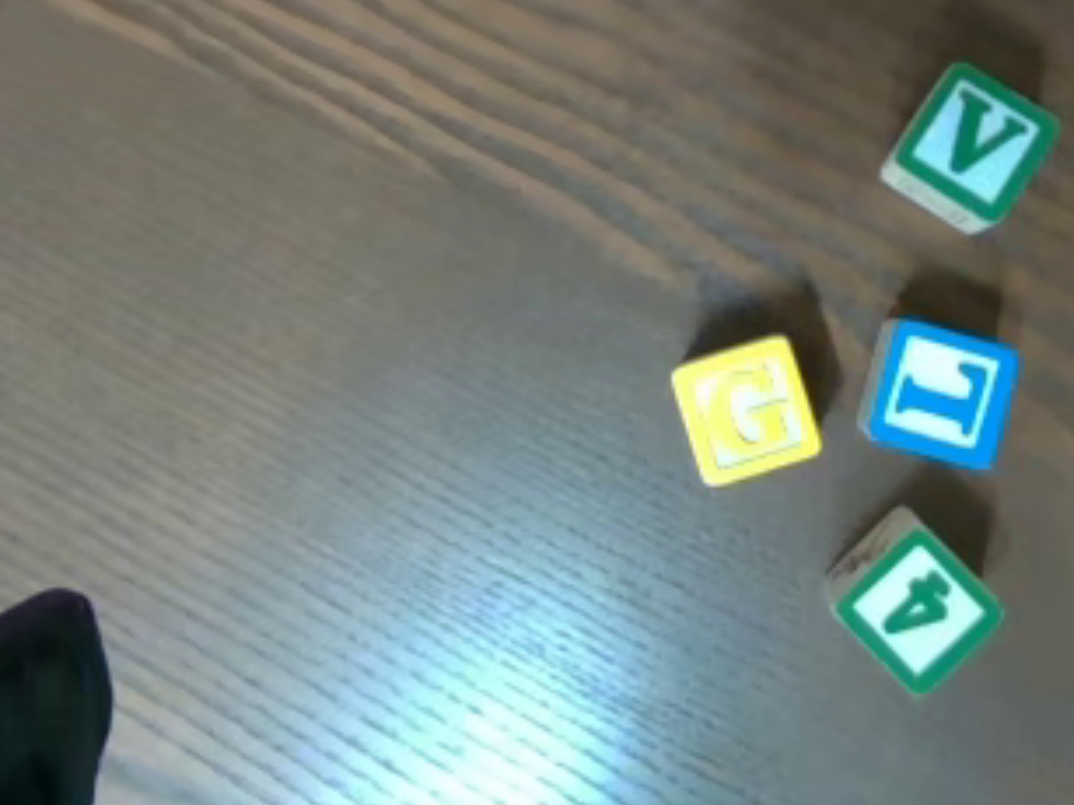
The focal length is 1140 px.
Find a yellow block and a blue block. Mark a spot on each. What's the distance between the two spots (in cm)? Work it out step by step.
Yellow block: pixel (739, 386), depth ≈ 27.6 cm
Blue block: pixel (939, 386), depth ≈ 27.1 cm
Difference across the image ≈ 4.7 cm
Depth difference = 27.6 − 27.1 = 0.5 cm
Total distance = √(difference across the image² + depth difference²) = √(4.7² + 0.5²) = 4.7 cm
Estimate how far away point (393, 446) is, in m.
0.313
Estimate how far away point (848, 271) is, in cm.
30.5
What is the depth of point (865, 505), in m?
0.301
